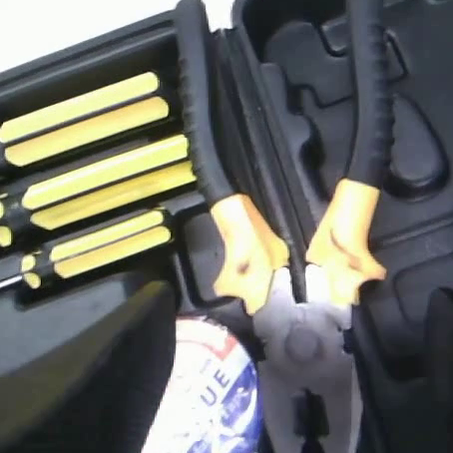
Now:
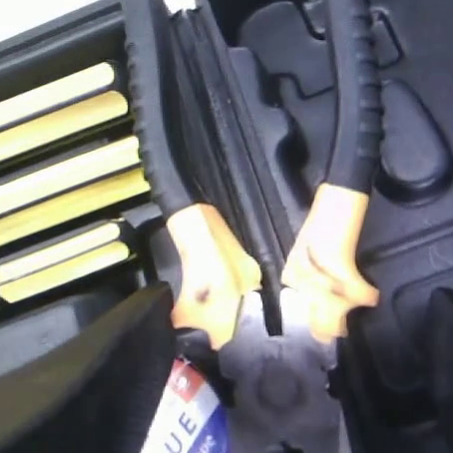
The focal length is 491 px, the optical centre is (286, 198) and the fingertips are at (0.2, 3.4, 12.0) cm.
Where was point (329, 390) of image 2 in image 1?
[344, 347]
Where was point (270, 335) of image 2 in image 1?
[297, 302]
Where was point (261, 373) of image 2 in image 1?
[288, 333]
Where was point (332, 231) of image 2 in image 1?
[350, 218]
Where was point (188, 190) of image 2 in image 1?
[229, 182]
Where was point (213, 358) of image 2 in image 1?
[248, 321]
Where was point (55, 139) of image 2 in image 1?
[102, 137]
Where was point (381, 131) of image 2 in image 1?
[392, 137]
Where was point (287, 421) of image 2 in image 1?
[309, 372]
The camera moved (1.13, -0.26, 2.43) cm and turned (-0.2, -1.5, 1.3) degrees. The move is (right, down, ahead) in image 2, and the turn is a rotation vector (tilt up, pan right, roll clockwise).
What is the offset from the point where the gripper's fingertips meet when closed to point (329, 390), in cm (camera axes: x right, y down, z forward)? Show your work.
Match in image 1: (344, 347)
Lens distortion: small
Corrected for the turn = (344, 347) rotated by (0.2, 1.5, -1.3) degrees = (360, 344)
Disparity in y = 344 - 390 = -46 px
Pixels from centre = 344 - 198 = 146 px
Depth = (focal length * move down - pixels from centre * move ahead) / disparity = (491 * (-0.26) - 146 * 2.43) / (-46) = (-127.66 - 354.78) / (-46) = -482.44 / (-46) = 10.5 cm
Right of the camera = (x - centre x) * depth / focal length = (329 - 286) * 10.5 / 491 = 0.9 cm
Down from the camera = (y - centre y) * depth / focal length = (390 - 198) * 10.5 / 491 = 4.1 cm
From the fingertips = (right, down, depth) - fingertips = (0.9, 4.1, 10.5) - (0.2, 3.4, 12.0) = (0.7, 0.7, -1.5) cm
Would closing now pinch that exact spot? yes
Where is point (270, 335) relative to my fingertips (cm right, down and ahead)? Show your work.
Match in image 1: (297, 302)
Lens distortion: small
Corrected for the turn = (297, 302) rotated by (0.2, 1.5, -1.3) degrees = (312, 300)
Disparity in x = 312 - 270 = 42 px
Pixels from centre = 312 - 286 = 26 px
Depth = (focal length * move right - pixels from centre * move ahead) / disparity = (491 * 1.13 - 26 * 2.43) / 42 = (554.83 - 63.18) / 42 = 491.65 / 42 = 11.7 cm
Right of the camera = (x - centre x) * depth / focal length = (270 - 286) * 11.7 / 491 = -0.4 cm
Down from the camera = (y - centre y) * depth / focal length = (335 - 198) * 11.7 / 491 = 3.3 cm
From the fingertips = (right, down, depth) - fingertips = (-0.4, 3.3, 11.7) - (0.2, 3.4, 12.0) = (-0.6, -0.1, -0.3) cm
Would closing now pinch that exact spot? yes
